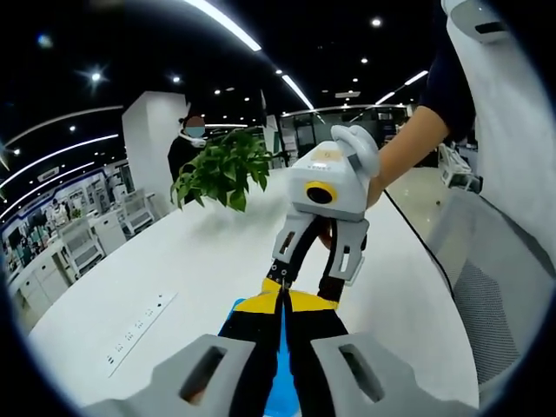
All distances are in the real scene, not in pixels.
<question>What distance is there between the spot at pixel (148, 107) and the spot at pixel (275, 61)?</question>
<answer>About 264.2 cm apart.</answer>
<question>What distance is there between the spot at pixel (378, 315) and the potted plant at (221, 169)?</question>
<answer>About 55.9 cm apart.</answer>
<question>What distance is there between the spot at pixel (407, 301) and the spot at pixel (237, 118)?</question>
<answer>About 577.9 cm apart.</answer>
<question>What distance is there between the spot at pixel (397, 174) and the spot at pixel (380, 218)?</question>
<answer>About 36.3 cm apart.</answer>
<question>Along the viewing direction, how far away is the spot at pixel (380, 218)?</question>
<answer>I'd say 53.0 cm.</answer>
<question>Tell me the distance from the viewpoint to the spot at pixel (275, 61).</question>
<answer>Looks like 286.6 cm.</answer>
